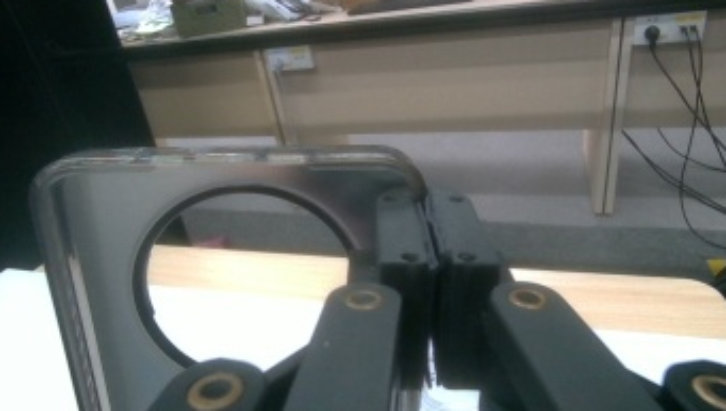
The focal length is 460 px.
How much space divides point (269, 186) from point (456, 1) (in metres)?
1.602

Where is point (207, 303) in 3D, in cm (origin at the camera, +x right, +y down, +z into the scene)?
(-15.8, 10.0, 47.9)

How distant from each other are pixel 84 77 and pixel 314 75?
72.0 centimetres

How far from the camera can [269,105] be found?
179.3cm

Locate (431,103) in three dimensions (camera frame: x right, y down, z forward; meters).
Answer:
(0.241, -0.362, 1.621)

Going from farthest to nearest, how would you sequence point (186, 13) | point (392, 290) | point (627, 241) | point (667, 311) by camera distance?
1. point (186, 13)
2. point (627, 241)
3. point (667, 311)
4. point (392, 290)

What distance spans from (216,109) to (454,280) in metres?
1.943

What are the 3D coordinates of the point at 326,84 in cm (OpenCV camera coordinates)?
(-13.2, -44.4, 168.4)

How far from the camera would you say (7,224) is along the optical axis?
1278mm

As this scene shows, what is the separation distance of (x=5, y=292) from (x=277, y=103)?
1320 mm

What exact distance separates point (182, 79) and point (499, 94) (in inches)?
48.43

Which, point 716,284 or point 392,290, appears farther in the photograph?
point 716,284

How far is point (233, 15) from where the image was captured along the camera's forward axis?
1.659 metres

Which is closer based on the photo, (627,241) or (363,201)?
(363,201)

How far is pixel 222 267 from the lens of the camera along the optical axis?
56.3cm

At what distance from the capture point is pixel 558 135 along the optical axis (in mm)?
2258

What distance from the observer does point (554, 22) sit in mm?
1350

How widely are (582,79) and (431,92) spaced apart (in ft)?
1.594

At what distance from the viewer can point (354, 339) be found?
6.3cm

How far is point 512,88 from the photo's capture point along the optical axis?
1.507m

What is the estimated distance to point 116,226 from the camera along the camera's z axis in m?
0.132

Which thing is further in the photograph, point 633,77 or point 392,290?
point 633,77

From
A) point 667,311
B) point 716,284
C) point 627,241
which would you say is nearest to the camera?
point 667,311
